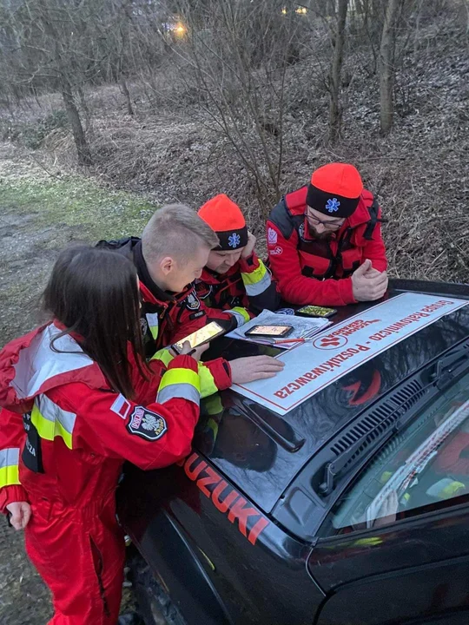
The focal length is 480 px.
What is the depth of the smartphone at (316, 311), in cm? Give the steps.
Opposite edges: (297, 309), (335, 313)
Real size across the view ≈ 18.1 cm
Size in pixels = √((335 − 297)² + (313 − 309)²) = 38 px
Depth = focal length × real size ÷ size in pixels = 480 × 18.1 ÷ 38 = 228.6 cm
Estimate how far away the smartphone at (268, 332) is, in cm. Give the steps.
Opposite edges: (245, 331), (290, 331)
Real size across the view ≈ 19.3 cm
Size in pixels = 290 − 245 = 45 px
Depth = focal length × real size ÷ size in pixels = 480 × 19.3 ÷ 45 = 205.9 cm
